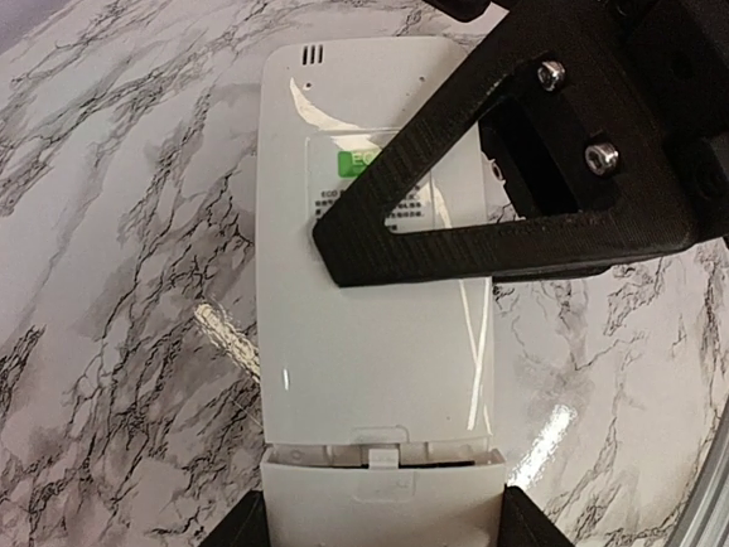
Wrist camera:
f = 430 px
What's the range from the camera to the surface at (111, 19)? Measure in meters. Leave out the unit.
0.308
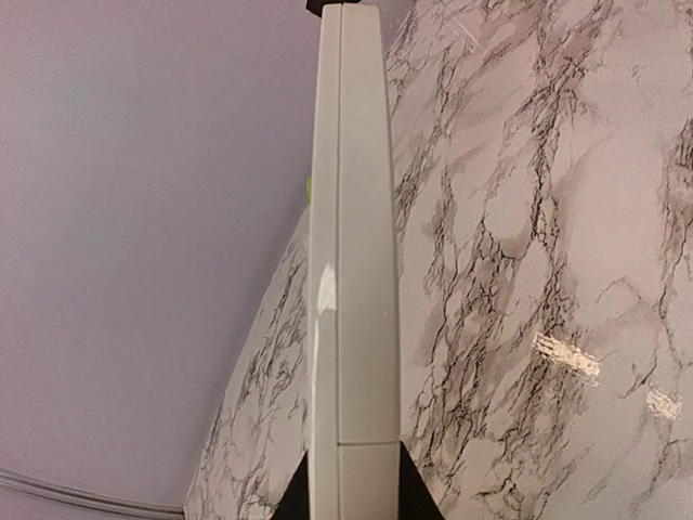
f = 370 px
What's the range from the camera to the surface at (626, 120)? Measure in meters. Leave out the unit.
0.197
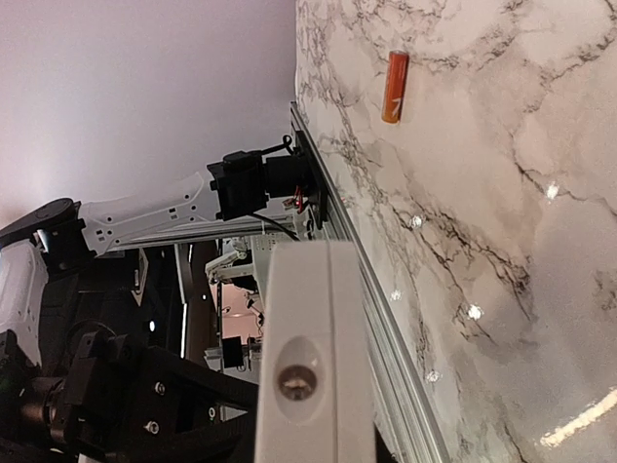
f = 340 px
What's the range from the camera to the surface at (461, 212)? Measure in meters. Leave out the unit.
0.140
